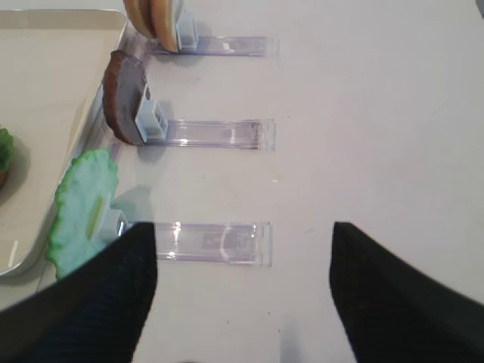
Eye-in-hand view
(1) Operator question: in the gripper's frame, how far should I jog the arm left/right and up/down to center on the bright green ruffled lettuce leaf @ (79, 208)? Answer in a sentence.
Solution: Aligning the claw with the bright green ruffled lettuce leaf @ (79, 208) in the gripper frame takes 11.8 cm to the left and 5.7 cm down.
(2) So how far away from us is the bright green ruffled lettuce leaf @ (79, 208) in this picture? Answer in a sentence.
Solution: The estimated depth of the bright green ruffled lettuce leaf @ (79, 208) from the camera is 26.9 cm.
